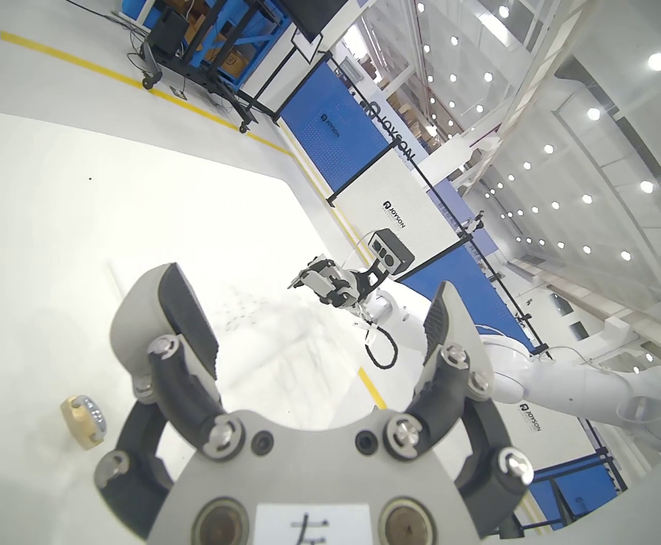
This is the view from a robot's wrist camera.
Kindly provide the distance between the spot at (x=353, y=124) and the spot at (x=242, y=106). Give it in feet.

About 4 feet.

How far is the spot at (x=353, y=124) from where the picture was taken (feet)?

About 10 feet.

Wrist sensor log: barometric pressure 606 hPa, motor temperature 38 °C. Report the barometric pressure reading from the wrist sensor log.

The barometric pressure reading is 606 hPa.

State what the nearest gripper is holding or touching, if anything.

Nothing, it is empty

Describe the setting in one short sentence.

It is a large, brightly lit indoor workspace with robot arms around a white work surface.

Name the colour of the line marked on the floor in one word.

Yellow

